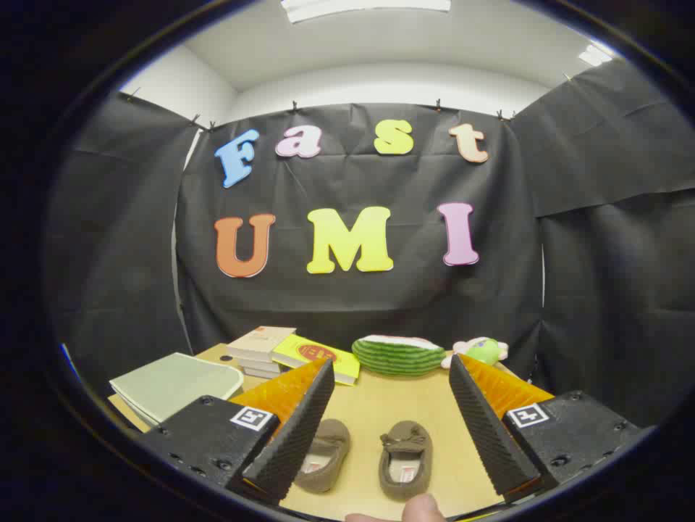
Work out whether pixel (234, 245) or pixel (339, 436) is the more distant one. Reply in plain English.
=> Of pixel (234, 245) and pixel (339, 436), the one with the larger depth is pixel (234, 245).
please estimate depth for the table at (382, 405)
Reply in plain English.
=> The camera is separated from the table at (382, 405) by 50.7 centimeters.
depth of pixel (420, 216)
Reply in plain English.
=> The image puts pixel (420, 216) at a depth of 101.3 centimeters.
